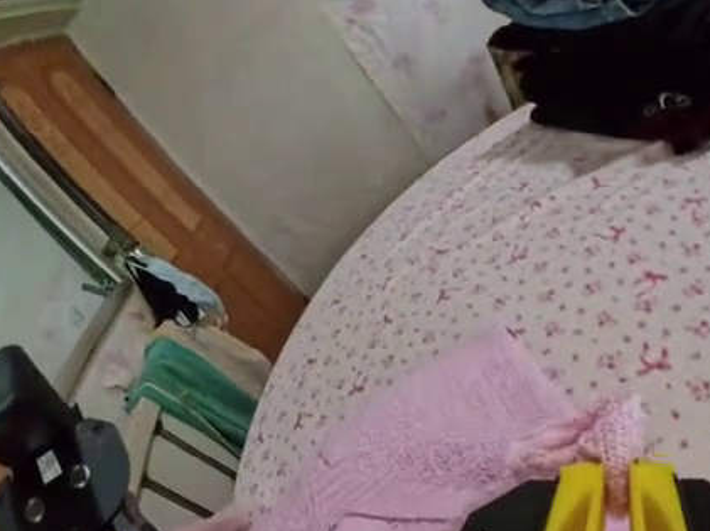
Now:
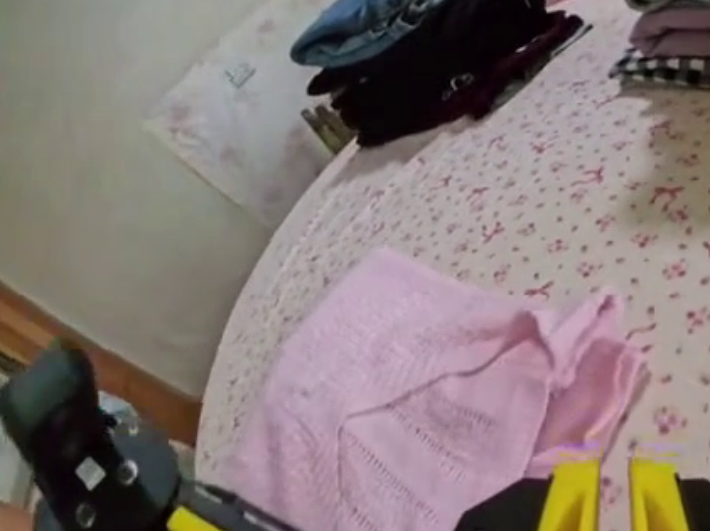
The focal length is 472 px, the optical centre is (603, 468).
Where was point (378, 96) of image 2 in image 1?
[568, 75]
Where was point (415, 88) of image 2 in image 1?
[614, 86]
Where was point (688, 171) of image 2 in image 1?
out of view
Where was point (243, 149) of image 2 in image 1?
[418, 60]
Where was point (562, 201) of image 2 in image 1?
out of view
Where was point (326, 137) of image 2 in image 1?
[506, 77]
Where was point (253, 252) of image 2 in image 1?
[399, 167]
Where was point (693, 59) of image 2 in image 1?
out of view
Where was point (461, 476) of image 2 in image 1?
out of view
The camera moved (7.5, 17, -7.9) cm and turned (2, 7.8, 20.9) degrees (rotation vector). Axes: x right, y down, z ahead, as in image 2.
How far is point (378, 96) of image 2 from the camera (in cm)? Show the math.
Match in image 1: (568, 75)
Lens distortion: too large to triangulate
Depth ≈ 61.0 cm
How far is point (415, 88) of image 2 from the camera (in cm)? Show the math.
Match in image 1: (614, 86)
Lens distortion: too large to triangulate
Depth ≈ 57.9 cm
